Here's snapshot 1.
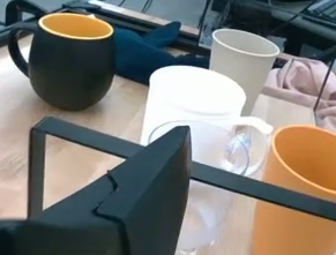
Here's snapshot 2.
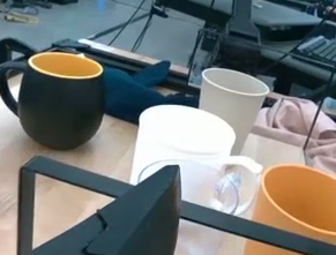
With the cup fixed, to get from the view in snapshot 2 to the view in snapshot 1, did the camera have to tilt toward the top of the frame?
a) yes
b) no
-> b
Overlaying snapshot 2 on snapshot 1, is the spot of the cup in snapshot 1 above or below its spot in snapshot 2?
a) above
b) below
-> a
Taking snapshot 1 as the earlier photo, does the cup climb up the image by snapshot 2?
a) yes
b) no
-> b
